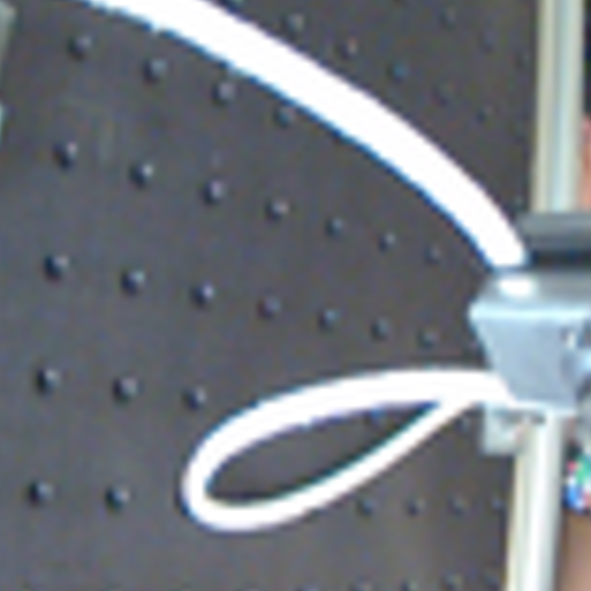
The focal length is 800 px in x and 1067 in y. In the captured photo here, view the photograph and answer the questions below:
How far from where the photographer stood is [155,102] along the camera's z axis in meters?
0.25

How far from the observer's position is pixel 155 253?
24.6cm

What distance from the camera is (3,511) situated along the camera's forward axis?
8.58 inches

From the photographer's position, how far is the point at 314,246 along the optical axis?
0.925ft

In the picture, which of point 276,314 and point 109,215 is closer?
point 109,215

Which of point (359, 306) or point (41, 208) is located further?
point (359, 306)

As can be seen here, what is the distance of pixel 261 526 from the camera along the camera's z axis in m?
0.27

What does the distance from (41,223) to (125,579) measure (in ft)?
0.28

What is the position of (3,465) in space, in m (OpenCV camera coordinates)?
(-0.084, 0.037, 0.218)

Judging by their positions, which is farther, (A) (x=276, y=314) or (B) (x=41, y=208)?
(A) (x=276, y=314)

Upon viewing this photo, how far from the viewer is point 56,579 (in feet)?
0.74

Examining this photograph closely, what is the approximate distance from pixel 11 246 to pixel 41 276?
0.01m

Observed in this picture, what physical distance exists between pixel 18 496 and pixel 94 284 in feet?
0.17

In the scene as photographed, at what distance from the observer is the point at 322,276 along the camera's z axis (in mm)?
284

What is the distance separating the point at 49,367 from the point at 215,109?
0.08 m

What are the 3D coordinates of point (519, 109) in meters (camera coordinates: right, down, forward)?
(0.101, -0.063, 0.347)

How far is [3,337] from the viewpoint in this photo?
21.8cm
